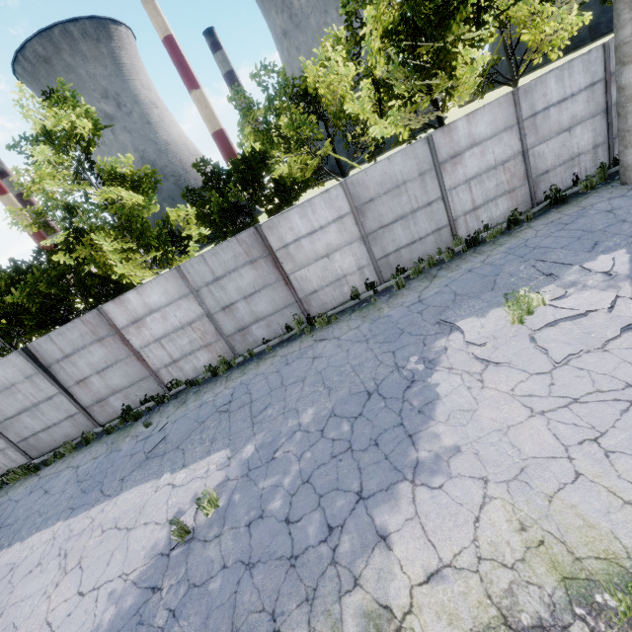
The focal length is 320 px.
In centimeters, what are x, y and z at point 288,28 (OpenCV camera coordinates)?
(-556, -5898, 6475)

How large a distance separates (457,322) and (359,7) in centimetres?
1090

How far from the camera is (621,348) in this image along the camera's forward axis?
5.05 metres

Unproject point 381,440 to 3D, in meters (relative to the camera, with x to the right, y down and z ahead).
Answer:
(1.16, 2.21, 5.60)

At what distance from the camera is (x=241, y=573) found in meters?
4.73

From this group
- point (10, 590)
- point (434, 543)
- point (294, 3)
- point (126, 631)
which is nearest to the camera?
point (434, 543)

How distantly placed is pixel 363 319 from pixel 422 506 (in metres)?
5.83

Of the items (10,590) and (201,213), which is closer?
(10,590)

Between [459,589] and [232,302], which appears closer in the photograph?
[459,589]

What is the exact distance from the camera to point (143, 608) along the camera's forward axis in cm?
494

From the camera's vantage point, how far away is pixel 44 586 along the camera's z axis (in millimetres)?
6273

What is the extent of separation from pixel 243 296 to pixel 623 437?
9.43 meters

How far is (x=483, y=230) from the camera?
1097 cm

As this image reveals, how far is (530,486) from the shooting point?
400 cm

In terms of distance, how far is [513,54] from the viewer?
1574cm

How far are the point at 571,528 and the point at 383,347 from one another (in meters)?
4.87

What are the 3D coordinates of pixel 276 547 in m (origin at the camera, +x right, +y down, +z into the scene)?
(-0.59, 3.53, 4.81)

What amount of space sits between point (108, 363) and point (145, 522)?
6330 mm

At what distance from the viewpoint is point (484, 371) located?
588cm

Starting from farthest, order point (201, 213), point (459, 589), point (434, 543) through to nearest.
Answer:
point (201, 213) → point (434, 543) → point (459, 589)

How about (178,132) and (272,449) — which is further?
(178,132)

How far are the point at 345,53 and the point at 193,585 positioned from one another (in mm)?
18201

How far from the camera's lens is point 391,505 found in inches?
180
